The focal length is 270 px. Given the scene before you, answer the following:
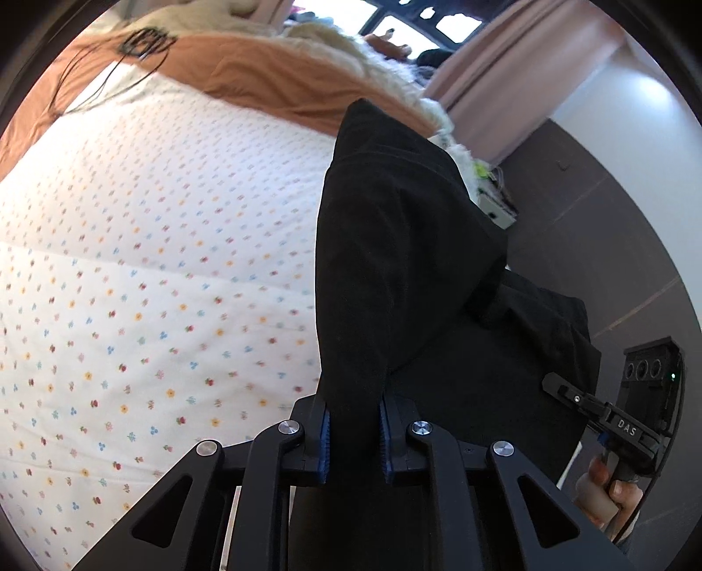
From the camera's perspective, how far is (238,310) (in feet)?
0.841

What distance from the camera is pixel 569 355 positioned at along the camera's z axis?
0.180 m

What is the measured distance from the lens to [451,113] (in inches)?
47.82

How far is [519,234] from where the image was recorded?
58.42 inches

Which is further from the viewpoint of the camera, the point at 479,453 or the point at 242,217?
the point at 242,217

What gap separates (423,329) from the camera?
0.170 m

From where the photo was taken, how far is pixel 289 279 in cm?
31.2

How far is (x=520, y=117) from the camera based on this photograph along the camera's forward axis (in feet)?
3.986

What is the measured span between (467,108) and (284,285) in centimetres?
163.3

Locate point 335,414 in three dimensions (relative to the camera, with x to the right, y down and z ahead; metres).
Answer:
(-0.007, 0.041, 0.098)

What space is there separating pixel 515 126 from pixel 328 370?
6.728 ft

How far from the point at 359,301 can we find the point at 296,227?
288 millimetres

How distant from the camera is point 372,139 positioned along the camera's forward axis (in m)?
0.148

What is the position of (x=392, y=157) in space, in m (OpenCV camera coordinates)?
(0.023, -0.088, 0.142)

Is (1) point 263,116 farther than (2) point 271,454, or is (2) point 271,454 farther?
(1) point 263,116

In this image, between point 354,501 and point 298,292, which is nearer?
point 354,501

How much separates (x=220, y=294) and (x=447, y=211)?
0.223 m

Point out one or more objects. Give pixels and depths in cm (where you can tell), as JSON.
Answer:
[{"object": "dark wall", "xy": [592, 211]}, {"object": "flowered bed sheet", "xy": [154, 286], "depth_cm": 21.5}, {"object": "large black garment", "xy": [395, 246], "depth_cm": 13.4}]
